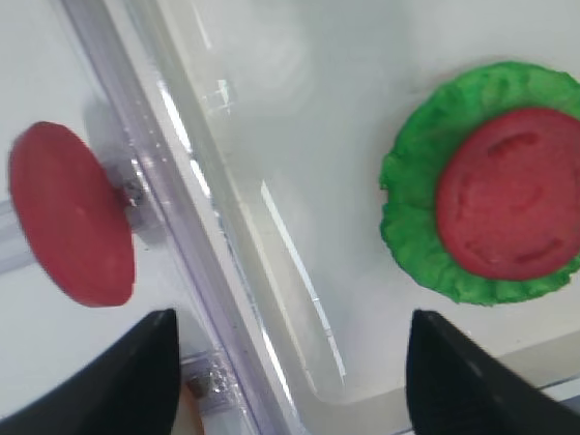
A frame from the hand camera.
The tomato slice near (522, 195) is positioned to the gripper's right.
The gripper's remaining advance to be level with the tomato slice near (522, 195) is 122 mm.
